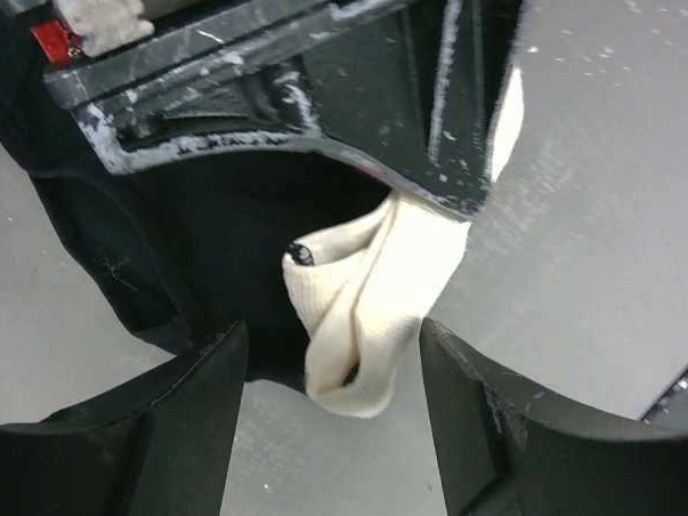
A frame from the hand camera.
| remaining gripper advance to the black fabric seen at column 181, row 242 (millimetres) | 37 |
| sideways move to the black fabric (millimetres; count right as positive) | -57 |
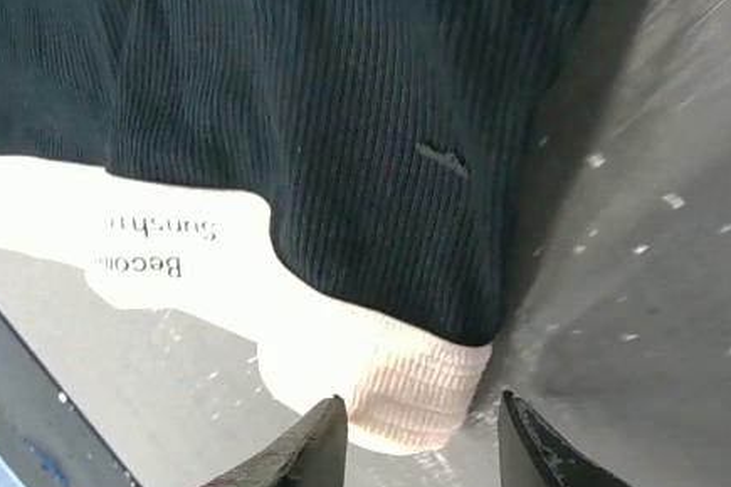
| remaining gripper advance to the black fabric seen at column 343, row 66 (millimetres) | 36 |
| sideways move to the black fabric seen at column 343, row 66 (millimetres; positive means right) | -14 |
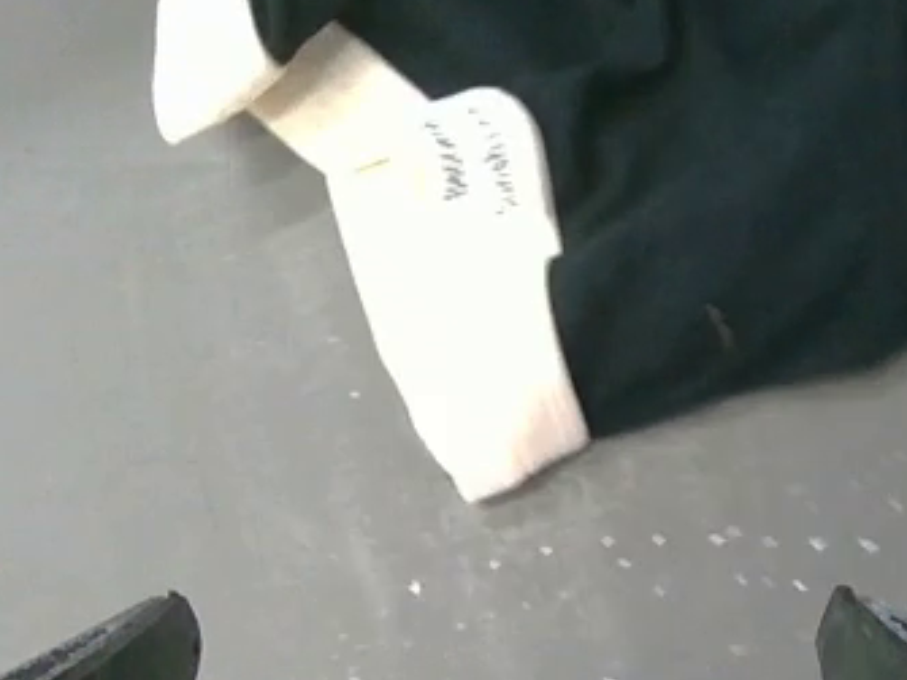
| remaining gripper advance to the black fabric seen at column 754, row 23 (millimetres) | 176 |
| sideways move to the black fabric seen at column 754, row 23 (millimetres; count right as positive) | +59 |
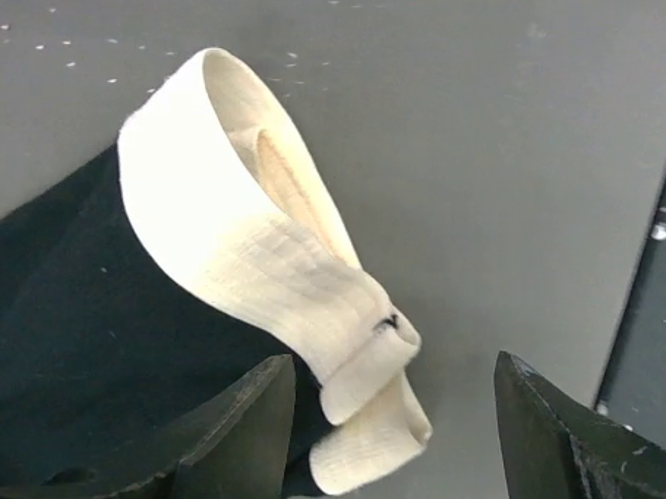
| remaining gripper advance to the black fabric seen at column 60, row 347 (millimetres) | 25 |
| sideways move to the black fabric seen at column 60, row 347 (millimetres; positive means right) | -109 |
